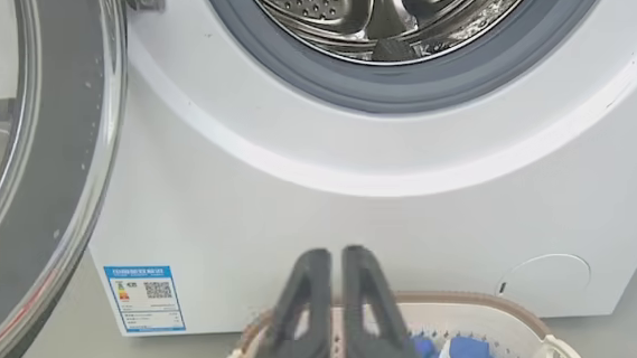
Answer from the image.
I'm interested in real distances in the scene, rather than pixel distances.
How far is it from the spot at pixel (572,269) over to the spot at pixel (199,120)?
about 43.8 cm

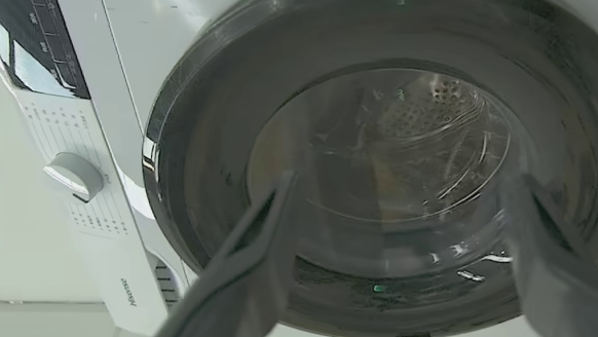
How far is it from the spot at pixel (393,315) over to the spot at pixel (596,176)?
about 31.0 cm

